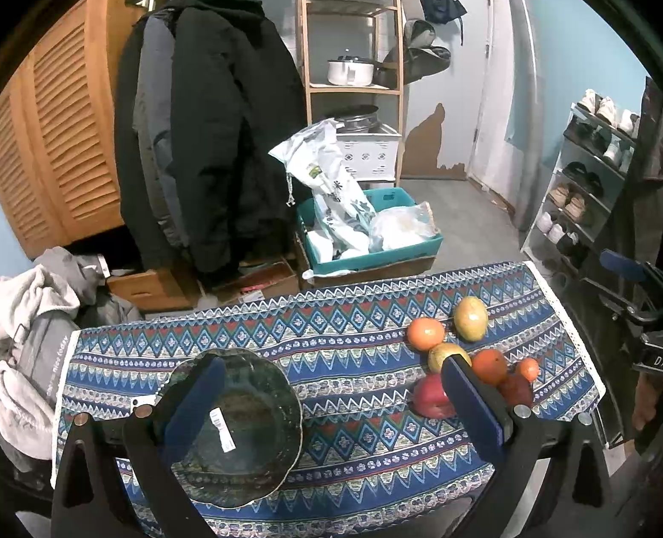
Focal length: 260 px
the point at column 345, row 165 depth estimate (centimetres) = 77.2
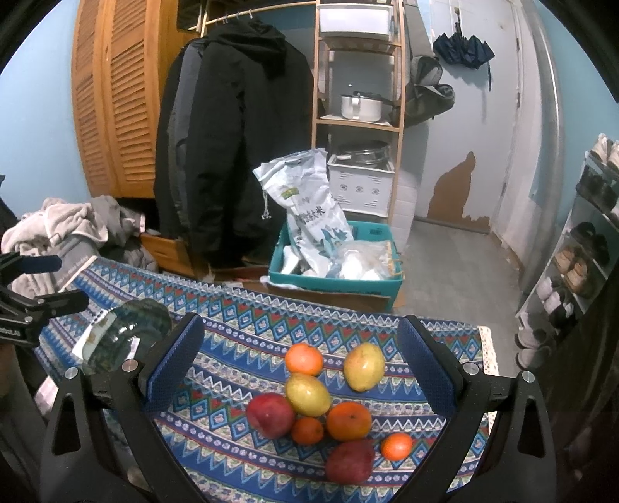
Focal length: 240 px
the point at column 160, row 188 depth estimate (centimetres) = 70.8
